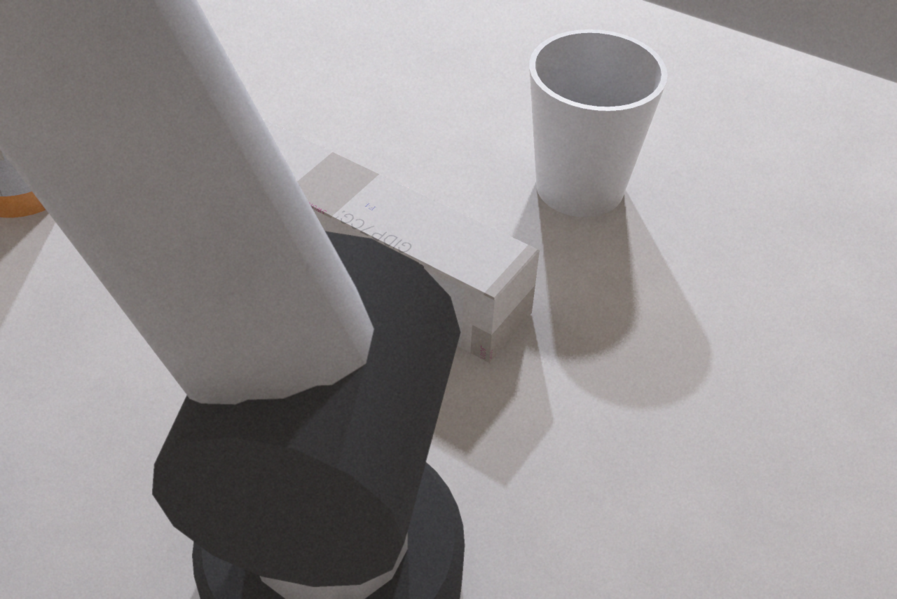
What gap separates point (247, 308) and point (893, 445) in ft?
1.079

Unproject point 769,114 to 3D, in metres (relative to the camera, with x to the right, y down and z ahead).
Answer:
(0.192, -0.110, 0.653)

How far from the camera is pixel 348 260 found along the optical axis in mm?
346

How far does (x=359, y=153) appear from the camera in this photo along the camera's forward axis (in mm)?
618

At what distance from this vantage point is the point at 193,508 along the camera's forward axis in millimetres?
332

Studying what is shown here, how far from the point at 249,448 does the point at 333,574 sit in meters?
0.065

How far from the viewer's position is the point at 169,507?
33.4 cm

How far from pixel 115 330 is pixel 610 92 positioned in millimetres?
284

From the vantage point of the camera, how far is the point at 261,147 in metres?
0.282

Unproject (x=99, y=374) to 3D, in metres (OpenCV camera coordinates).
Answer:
(-0.161, 0.035, 0.504)

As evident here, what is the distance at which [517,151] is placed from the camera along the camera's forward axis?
2.044 ft

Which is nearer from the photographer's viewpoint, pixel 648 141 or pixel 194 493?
pixel 194 493

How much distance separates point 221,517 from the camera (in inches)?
13.07

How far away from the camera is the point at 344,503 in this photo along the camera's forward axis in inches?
12.27

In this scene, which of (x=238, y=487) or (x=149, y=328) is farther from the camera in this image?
(x=238, y=487)

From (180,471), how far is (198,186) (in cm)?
9.5

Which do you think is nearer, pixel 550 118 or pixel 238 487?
pixel 238 487
